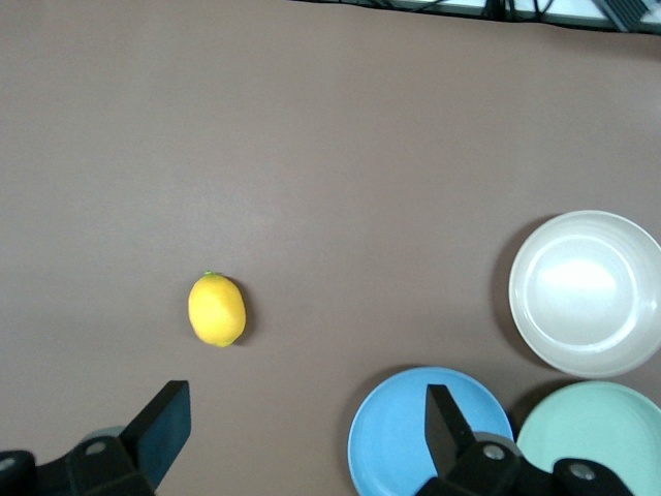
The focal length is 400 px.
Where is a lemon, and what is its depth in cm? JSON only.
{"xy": [217, 309], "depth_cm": 43.7}
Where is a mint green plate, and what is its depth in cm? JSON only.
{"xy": [604, 423], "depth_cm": 48.1}
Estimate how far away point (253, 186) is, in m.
0.516
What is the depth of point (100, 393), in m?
0.509
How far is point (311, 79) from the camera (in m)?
0.519
